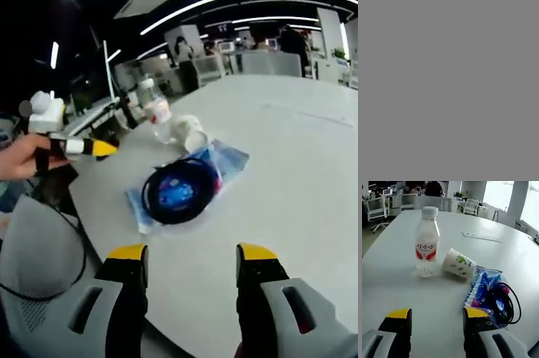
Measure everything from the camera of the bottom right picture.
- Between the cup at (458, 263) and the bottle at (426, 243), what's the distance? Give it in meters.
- about 0.098 m
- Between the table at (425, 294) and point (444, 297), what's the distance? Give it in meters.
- about 0.045 m
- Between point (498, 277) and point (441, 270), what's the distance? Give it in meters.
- about 0.166 m
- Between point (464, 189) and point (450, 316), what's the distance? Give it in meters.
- about 6.087 m
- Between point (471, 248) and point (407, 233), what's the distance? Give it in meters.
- about 0.314 m
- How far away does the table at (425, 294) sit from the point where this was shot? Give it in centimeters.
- about 22.3 cm
